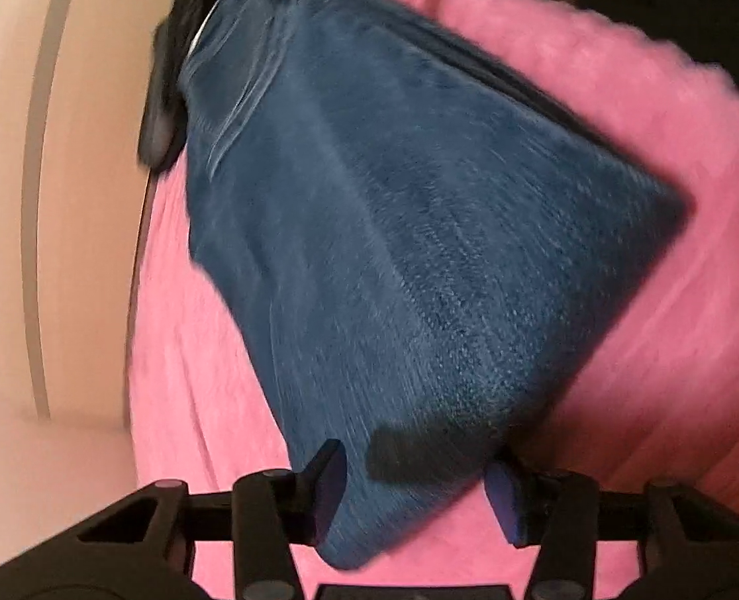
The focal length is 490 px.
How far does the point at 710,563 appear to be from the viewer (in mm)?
55

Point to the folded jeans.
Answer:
(423,255)

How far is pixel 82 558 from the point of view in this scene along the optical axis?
6.3 cm

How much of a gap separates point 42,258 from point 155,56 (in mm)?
647

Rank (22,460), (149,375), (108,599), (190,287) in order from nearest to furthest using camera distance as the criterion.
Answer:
(108,599) < (190,287) < (149,375) < (22,460)

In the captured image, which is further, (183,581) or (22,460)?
(22,460)

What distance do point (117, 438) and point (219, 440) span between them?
129.4 centimetres

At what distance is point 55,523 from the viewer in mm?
1093

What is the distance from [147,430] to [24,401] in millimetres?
765

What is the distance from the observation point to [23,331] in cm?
117.8

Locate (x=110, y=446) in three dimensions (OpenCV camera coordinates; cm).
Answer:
(-86.1, 45.5, 140.1)

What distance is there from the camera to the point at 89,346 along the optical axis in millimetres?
1288

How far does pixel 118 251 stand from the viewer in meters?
1.170

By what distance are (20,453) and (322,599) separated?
5.413 ft

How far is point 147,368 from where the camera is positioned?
3.029 feet

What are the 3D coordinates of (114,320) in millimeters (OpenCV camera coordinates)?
(-732, 45, 1274)

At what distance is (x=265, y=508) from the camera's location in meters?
0.086

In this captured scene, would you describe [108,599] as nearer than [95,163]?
Yes
